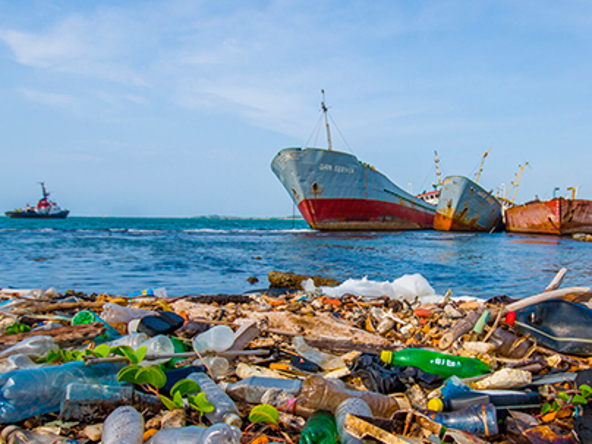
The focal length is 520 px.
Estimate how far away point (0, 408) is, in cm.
71.9
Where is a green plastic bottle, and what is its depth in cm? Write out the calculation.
Pixel: (437, 362)
Edges: (380, 353), (488, 371)
Size in the image = √((488 − 380)² + (371 − 353)²) = 109 px
Real size ≈ 19.9 cm
Depth = focal length × real size / size in the image = 520 × 19.9 / 109 = 94.9 cm
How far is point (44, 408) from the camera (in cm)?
74.9
